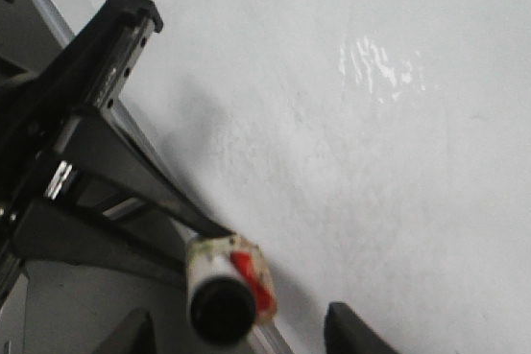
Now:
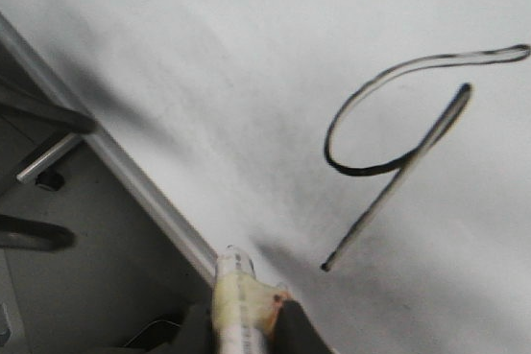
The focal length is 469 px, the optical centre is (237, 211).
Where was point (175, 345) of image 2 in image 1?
on the gripper
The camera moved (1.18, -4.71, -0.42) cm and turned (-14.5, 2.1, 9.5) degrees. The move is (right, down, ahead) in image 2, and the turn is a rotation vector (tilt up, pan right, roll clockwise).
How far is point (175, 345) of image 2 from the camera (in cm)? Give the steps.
In image 1: it moves with the camera, so can't triangulate
Depth: about 9.2 cm
